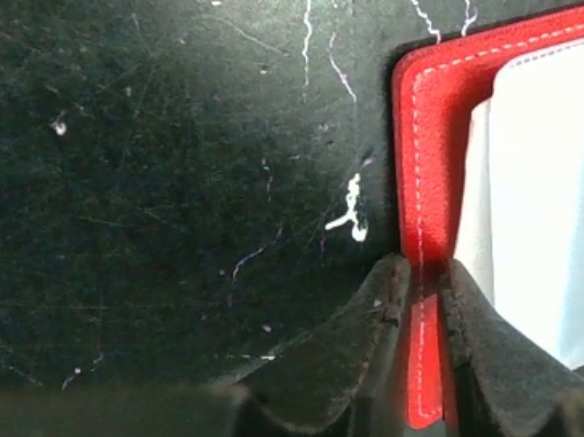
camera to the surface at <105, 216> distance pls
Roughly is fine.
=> About 12 centimeters
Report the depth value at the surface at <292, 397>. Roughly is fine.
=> About 8 centimeters
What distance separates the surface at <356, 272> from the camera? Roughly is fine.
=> About 15 centimeters
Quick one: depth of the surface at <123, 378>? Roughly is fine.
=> About 14 centimeters
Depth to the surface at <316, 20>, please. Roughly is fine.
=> About 11 centimeters
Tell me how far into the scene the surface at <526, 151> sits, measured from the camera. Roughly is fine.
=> About 13 centimeters
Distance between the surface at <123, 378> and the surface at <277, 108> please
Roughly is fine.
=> About 6 centimeters
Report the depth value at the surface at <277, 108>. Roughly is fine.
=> About 12 centimeters
